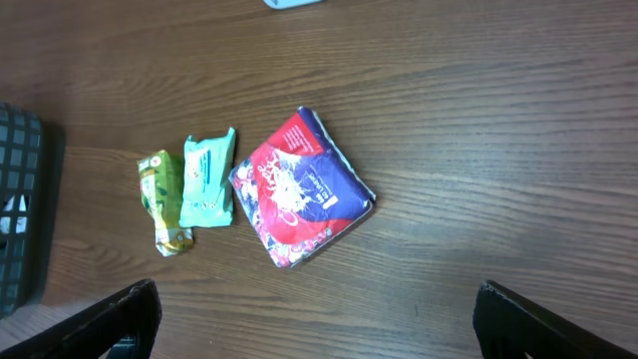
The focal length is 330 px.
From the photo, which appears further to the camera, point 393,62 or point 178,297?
point 178,297

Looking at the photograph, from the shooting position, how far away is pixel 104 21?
594 mm

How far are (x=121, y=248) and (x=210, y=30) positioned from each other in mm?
366

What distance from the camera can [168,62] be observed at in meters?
0.52

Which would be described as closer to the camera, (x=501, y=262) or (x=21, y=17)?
(x=501, y=262)

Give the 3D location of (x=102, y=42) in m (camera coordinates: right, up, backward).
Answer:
(-0.399, 0.253, -0.589)

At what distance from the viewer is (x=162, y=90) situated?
514mm

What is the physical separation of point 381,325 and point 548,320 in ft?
1.01

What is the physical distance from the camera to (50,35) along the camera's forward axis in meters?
0.66

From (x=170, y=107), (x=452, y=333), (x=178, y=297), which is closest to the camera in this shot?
(x=452, y=333)

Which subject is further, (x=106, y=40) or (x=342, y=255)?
(x=106, y=40)

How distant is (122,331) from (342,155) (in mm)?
302

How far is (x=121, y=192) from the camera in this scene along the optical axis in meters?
0.52

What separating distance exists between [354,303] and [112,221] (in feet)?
1.35

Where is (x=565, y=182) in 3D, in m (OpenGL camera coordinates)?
(0.227, -0.002, -0.300)

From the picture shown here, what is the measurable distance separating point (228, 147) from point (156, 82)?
0.21 metres

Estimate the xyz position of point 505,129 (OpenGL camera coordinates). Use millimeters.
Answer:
(185, 49, -323)

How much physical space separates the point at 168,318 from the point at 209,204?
0.603 ft

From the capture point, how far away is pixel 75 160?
1.893ft

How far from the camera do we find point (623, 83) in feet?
0.96

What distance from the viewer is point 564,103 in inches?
12.08

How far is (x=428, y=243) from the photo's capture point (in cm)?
33.9

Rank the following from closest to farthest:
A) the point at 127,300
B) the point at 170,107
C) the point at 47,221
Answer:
the point at 127,300
the point at 170,107
the point at 47,221
